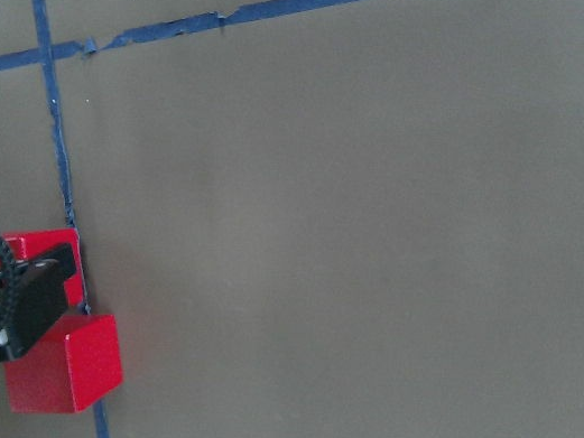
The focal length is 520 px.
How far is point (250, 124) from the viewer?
0.326 meters

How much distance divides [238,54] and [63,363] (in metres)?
0.215

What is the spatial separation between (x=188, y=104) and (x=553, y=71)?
0.217 meters

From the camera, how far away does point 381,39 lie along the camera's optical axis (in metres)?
0.301

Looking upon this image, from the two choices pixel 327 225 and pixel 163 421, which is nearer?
pixel 327 225

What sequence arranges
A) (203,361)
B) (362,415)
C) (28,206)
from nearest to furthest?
(362,415)
(203,361)
(28,206)

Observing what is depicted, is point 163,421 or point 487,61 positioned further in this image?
point 163,421

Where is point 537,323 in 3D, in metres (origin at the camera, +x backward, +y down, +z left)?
(-0.293, 0.060, -0.142)

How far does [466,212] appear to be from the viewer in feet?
0.977

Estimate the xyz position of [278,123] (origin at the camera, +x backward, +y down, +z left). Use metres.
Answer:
(-0.321, -0.059, 0.008)

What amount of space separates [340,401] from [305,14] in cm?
24.1

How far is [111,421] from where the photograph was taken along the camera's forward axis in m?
0.371

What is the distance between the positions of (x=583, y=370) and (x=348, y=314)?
0.455 feet

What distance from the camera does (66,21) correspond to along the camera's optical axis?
1.153 ft

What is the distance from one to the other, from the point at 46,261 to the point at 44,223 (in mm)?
83

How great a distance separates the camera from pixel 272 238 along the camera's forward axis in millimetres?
329

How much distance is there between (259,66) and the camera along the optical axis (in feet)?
1.054

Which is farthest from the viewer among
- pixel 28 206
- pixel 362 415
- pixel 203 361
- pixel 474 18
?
pixel 28 206

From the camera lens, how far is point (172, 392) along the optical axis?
35.7 cm

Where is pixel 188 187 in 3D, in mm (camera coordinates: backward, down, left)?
(-340, -20, 67)

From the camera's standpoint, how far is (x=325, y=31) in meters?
0.309

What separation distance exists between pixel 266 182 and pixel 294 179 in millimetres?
18

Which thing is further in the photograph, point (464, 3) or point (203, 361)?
point (203, 361)
